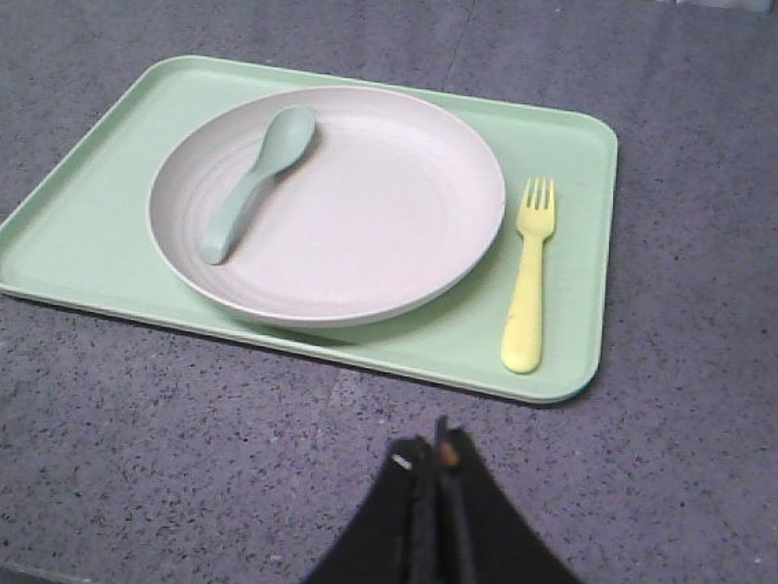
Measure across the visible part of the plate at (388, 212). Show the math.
True size ≈ 22.1 cm
Edges: (149, 206), (503, 206)
Apparent size = 503 − 149 = 354 px
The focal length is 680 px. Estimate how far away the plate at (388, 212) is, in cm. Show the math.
Depth = focal length × true size ÷ apparent size = 680 × 22.1 ÷ 354 = 42.5 cm
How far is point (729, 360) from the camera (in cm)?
38.6
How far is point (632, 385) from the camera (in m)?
0.37
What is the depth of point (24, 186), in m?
0.47
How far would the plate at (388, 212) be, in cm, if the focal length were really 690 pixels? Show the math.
Depth = focal length × true size ÷ apparent size = 690 × 22.1 ÷ 354 = 43.1 cm
